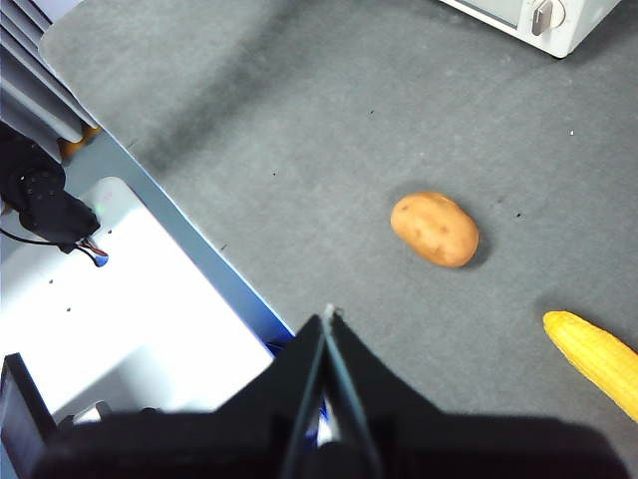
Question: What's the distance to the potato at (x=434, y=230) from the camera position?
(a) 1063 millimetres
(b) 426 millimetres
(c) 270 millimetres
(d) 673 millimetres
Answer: b

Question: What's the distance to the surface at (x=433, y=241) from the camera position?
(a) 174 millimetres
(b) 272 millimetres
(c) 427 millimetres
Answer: c

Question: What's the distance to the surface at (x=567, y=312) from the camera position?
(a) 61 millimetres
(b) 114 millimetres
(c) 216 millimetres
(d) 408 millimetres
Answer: d

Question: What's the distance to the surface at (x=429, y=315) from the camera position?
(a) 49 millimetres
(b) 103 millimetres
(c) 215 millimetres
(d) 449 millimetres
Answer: d

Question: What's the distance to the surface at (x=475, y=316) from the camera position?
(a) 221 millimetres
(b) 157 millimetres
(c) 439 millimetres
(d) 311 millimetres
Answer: c

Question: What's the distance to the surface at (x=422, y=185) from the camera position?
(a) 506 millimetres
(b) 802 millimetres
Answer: a

